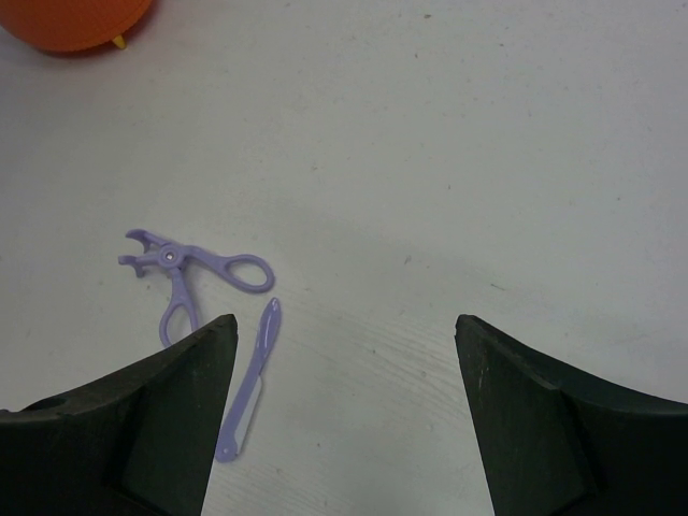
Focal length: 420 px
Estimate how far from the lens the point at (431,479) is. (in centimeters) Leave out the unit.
24.4
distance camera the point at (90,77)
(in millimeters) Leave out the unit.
371
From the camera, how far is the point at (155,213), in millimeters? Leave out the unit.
318
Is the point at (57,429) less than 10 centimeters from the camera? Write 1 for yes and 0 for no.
1
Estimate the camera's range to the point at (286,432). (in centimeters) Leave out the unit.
25.8
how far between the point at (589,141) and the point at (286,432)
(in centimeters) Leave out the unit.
30.2
